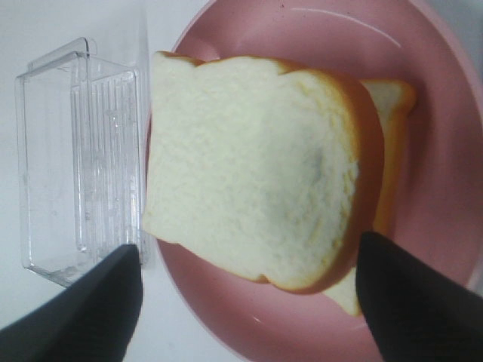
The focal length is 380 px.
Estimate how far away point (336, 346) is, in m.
0.187
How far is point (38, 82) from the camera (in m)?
0.384
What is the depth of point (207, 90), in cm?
17.8
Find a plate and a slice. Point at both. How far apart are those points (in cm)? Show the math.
Plate: at (370, 38), depth ≈ 17.3 cm
Slice: at (267, 150), depth ≈ 15.7 cm
Gap across the image ≈ 7.0 cm
Depth gap = 17.3 - 15.7 = 1.6 cm
Total distance = √(gap across the image² + depth gap²) = √(7.0² + 1.6²) = 7.2 cm
